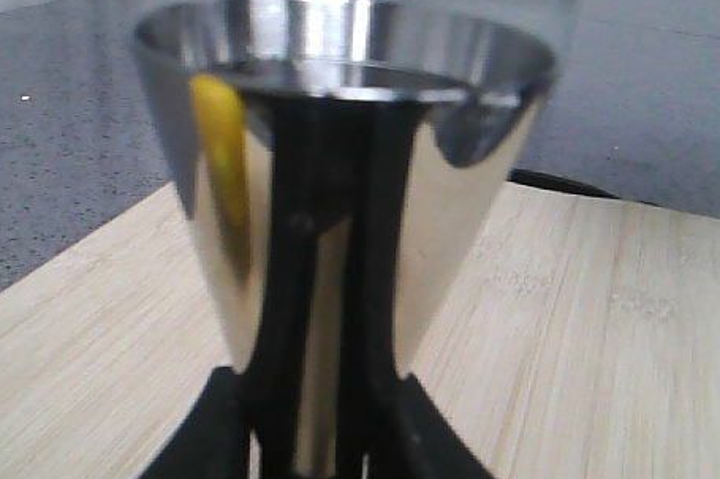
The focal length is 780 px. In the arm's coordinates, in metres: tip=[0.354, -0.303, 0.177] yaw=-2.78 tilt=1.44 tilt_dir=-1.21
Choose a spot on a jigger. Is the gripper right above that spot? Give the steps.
Jigger: at (344, 133)
Going straight down, the gripper lands: below the image
Gap right in the image ~ 0.002 m
Gap up in the image ~ -0.020 m (as if seen from straight overhead; perspective puts the point's pixel above the landing spot)
Image right, in the arm's axes = (cos(yaw), sin(yaw)) = (cos(-2.78), sin(-2.78)) = (-0.935, -0.354)
Image up, in the arm's axes = (-sin(yaw), cos(yaw)) = (0.354, -0.935)
Move = gap right * image right + gap up * image up = 0.002 * (-0.935, -0.354) + (-0.020) * (0.354, -0.935) = (-0.009, 0.018) m
Goal = tip + move = (0.354, -0.303) + (-0.009, 0.018) = (0.345, -0.285) m
Distance to move = sqrt((-0.009)**2 + 0.018**2) = 0.02012 m
Lined up (within 0.02 m)? 0.02012 >= 0.02, so no
